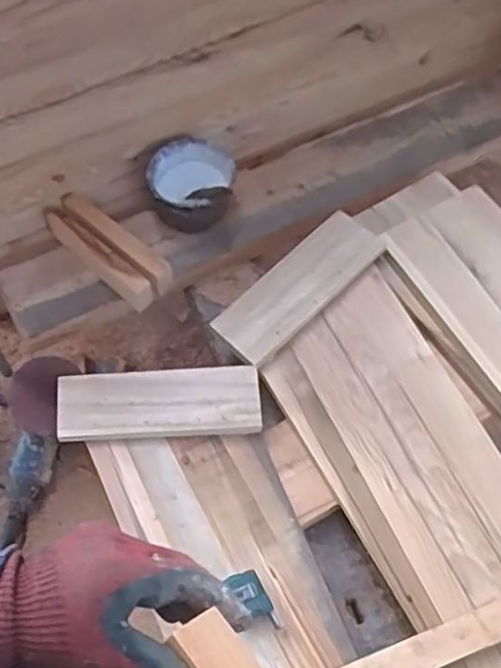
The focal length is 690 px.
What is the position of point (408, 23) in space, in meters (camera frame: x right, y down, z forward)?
(0.242, -0.479, 1.256)

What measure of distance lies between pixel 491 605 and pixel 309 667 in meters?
0.246

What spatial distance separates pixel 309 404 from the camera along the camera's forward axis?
1006mm

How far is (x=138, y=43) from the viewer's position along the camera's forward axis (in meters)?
1.039

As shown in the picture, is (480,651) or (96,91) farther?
(96,91)

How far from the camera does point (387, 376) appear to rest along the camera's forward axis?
3.383 feet

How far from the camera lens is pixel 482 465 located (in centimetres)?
97.0

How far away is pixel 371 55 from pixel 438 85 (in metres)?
0.181

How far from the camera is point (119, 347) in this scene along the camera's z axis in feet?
5.231

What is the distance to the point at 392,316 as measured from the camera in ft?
3.563

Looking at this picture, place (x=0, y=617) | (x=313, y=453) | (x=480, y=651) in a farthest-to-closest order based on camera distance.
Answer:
(x=313, y=453) → (x=480, y=651) → (x=0, y=617)

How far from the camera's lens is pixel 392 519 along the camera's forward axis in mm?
933

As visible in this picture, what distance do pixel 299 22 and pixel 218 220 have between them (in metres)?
0.305

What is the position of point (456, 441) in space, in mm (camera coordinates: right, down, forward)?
(281, 158, 986)

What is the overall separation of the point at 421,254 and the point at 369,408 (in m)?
0.271

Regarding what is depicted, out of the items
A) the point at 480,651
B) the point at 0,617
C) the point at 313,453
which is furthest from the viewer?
the point at 313,453

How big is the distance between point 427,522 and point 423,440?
116 millimetres

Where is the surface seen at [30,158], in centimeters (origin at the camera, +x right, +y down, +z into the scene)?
(-33.7, -25.6, 107.0)

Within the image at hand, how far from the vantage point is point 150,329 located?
5.333 feet

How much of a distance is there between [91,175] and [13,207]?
5.30 inches

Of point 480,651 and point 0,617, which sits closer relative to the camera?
point 0,617

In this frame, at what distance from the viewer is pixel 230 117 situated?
3.960ft

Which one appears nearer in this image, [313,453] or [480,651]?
[480,651]
